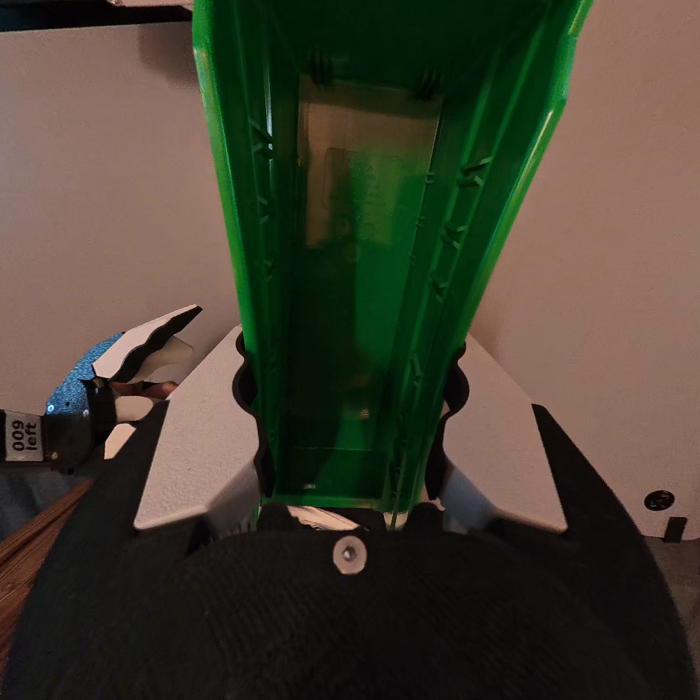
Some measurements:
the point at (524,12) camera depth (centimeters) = 9.3
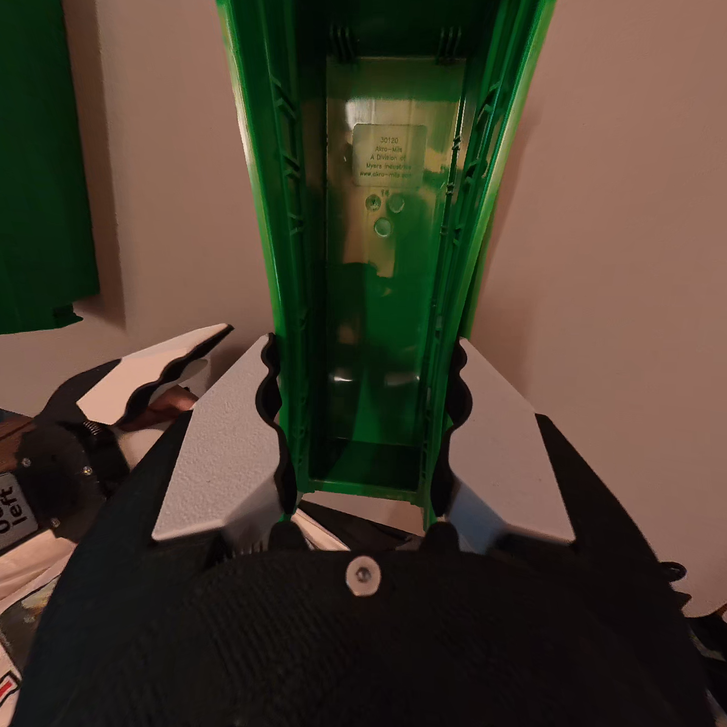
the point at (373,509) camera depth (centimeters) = 37.7
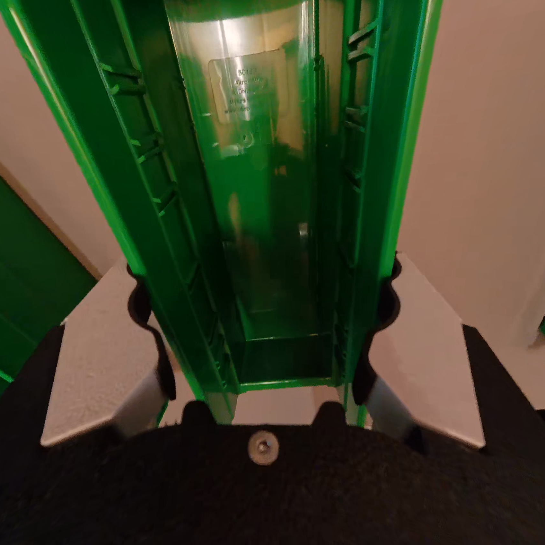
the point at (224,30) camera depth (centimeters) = 13.5
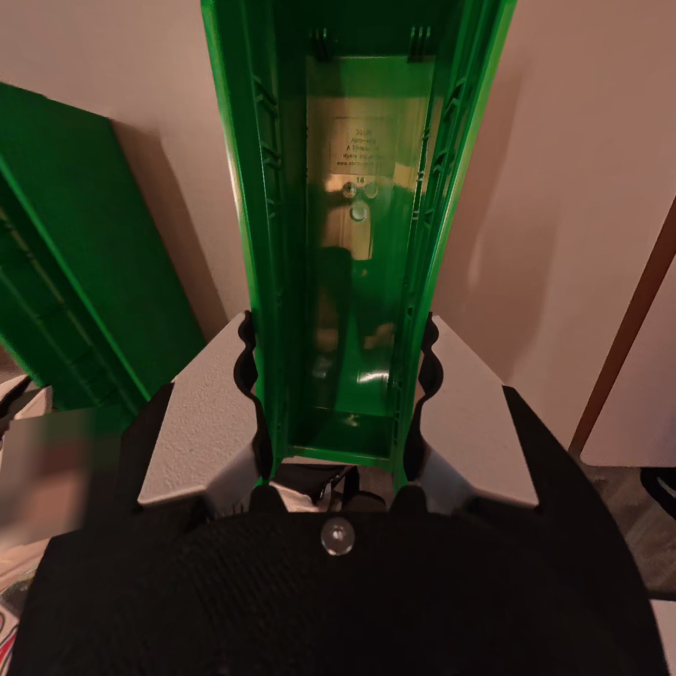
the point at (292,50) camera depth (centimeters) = 14.2
